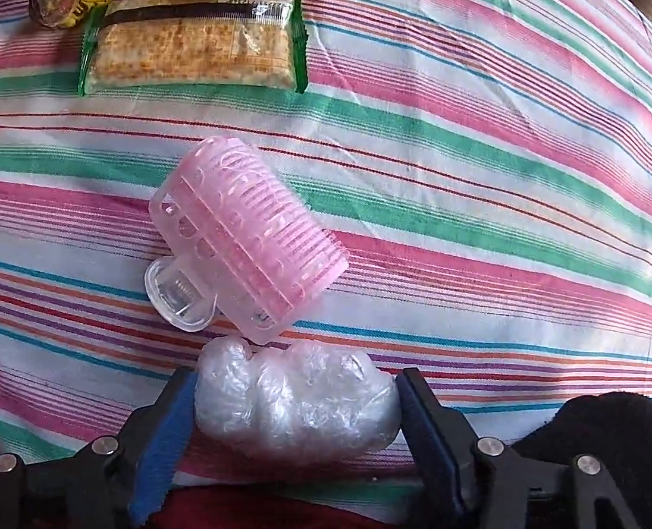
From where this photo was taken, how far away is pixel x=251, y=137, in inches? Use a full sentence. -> From where the picture was taken, pixel x=251, y=137 is about 6 inches away.
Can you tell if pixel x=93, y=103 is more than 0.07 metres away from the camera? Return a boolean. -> True
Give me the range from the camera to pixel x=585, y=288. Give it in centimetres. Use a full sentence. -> Seen from the camera, pixel x=585, y=288 lies at a depth of 17 centimetres.
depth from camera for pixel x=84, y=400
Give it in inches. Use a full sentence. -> The distance from the camera to pixel x=84, y=400 is 5 inches.
